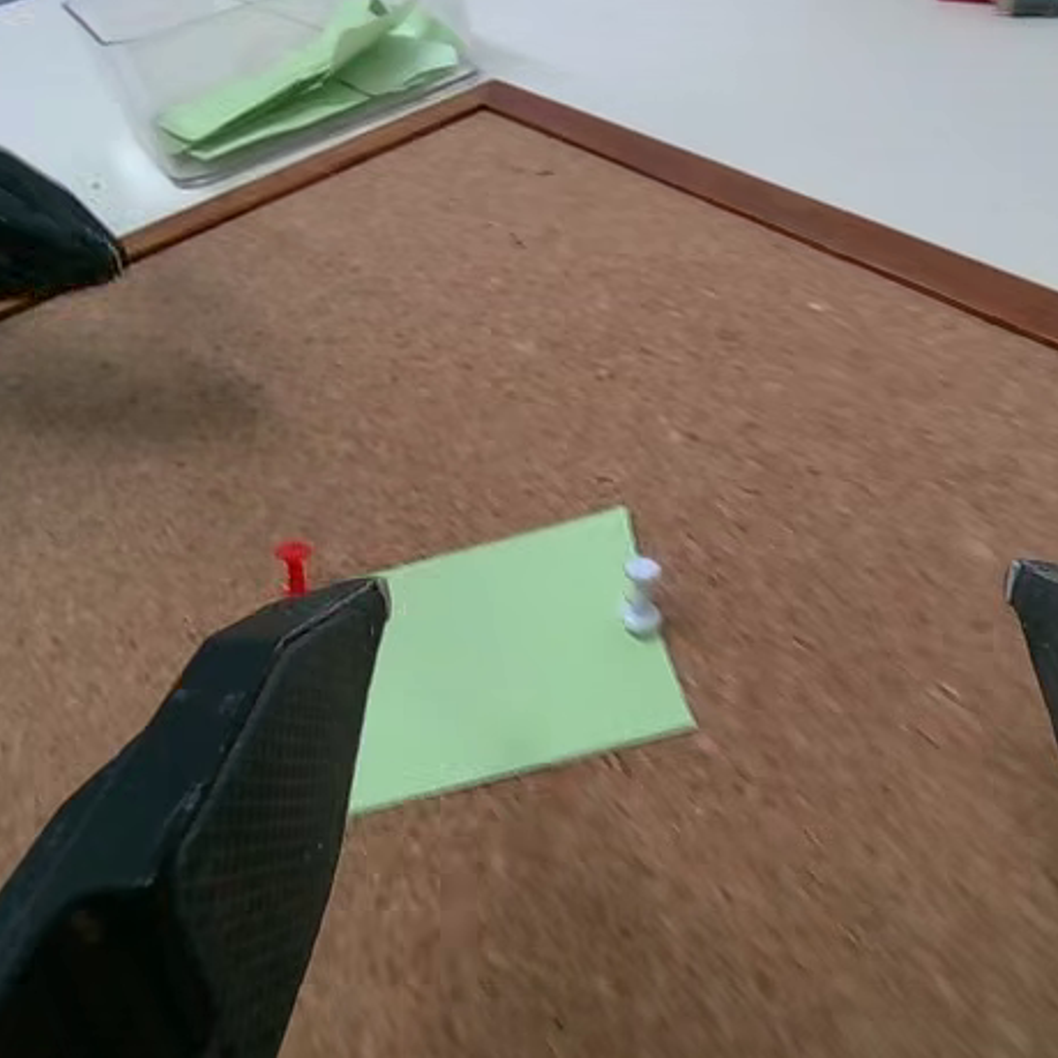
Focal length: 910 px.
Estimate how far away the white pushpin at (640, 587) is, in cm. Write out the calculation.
Actual size: about 1.5 cm
Edge pixels: (640, 556), (640, 637)
Size in the image = 637 - 556 = 81 px
Distance from the camera = focal length * actual size / size in the image = 910 * 1.5 / 81 = 16.9 cm
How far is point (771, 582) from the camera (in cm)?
16.7
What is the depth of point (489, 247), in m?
0.267
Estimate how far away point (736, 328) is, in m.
0.224
